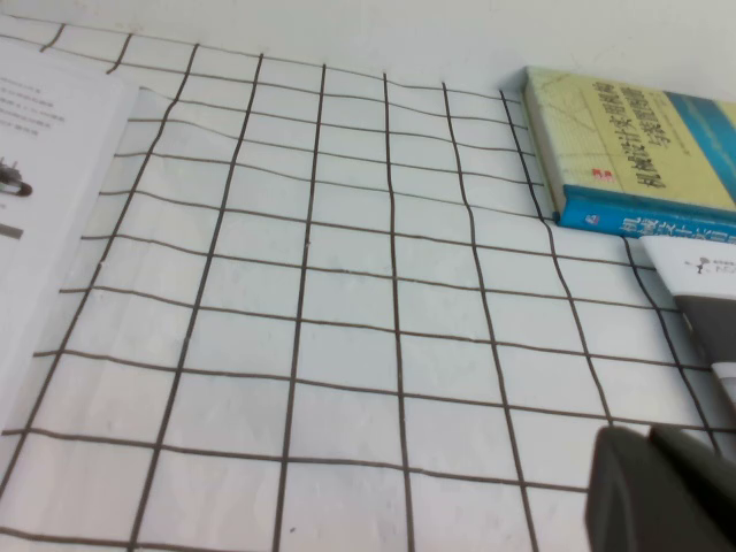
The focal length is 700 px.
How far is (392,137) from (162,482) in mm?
294

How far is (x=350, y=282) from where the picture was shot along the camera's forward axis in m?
0.354

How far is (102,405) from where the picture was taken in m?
0.273

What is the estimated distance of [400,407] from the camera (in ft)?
0.982

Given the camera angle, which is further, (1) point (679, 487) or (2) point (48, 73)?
(2) point (48, 73)

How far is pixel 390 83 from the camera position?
53.2cm

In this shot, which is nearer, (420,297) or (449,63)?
(420,297)

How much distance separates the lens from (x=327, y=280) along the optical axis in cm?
35.3

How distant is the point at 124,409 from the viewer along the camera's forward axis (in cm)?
27.3

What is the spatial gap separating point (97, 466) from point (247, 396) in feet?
0.207

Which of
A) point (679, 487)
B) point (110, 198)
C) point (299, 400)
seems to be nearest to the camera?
point (679, 487)

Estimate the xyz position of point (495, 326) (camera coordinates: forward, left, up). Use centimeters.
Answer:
(34.9, -6.5, -1.8)

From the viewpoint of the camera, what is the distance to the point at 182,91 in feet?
1.529

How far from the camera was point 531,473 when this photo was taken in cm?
28.7

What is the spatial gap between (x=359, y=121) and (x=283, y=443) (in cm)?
27.2

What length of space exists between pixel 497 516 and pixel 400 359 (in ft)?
0.273

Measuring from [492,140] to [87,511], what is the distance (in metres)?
0.361

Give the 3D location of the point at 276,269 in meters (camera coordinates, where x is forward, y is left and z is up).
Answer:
(0.352, 0.045, 0.011)

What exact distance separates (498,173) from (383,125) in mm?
86

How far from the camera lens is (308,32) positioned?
523 millimetres

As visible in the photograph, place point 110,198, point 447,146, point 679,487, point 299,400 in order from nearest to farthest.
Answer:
point 679,487 < point 299,400 < point 110,198 < point 447,146

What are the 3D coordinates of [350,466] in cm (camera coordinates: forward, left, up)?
(27.3, 0.6, -6.9)

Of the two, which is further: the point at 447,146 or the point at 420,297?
the point at 447,146
